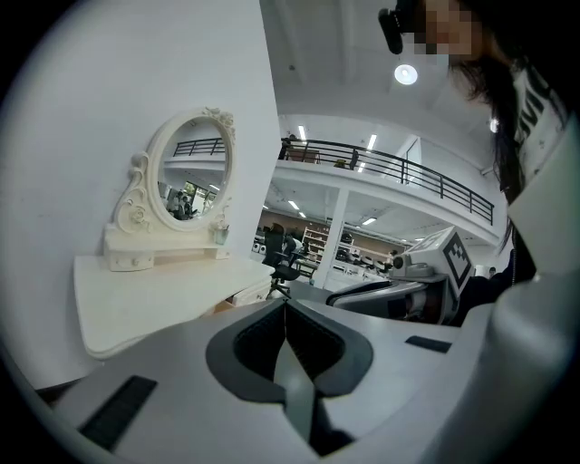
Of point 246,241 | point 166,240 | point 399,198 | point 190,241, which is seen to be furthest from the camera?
point 399,198

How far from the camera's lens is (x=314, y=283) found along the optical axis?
2920 millimetres

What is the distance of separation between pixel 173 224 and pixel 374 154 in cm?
494.3

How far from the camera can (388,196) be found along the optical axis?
8.513 ft

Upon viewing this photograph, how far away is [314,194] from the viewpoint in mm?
3922

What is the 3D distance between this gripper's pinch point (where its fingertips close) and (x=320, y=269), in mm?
2920

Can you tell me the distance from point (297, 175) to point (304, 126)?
287.7 centimetres

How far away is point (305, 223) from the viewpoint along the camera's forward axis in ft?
19.273

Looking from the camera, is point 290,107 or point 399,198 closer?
point 399,198

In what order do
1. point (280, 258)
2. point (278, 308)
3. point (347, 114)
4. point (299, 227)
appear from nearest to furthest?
point (278, 308) < point (280, 258) < point (347, 114) < point (299, 227)

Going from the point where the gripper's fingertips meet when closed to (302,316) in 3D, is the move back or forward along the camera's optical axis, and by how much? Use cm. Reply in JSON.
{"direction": "back", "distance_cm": 2.7}

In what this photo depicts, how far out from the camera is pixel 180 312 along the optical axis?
10.97 inches

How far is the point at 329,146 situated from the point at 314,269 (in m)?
3.484

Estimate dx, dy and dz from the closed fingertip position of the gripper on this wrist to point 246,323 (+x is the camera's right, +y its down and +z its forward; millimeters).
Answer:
(-32, -1, -42)

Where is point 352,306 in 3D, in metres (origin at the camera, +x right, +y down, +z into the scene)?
(0.060, 0.071, 0.113)

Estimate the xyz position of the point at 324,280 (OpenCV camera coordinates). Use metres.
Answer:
(0.782, 1.044, 2.792)

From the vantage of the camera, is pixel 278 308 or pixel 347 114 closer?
pixel 278 308

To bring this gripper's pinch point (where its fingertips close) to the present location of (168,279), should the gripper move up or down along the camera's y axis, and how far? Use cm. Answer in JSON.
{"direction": "down", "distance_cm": 11.7}

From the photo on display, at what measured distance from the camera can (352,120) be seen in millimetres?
3484

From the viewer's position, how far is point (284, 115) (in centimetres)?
410.0

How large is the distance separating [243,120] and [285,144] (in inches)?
131.02

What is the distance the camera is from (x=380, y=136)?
3.644 m

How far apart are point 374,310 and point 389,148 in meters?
6.150

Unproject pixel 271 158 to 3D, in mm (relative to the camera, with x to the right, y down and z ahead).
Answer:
(-178, -777, 1330)

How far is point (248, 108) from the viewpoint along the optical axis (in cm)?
73.6

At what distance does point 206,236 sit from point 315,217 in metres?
5.355

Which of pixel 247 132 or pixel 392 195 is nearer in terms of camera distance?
pixel 247 132
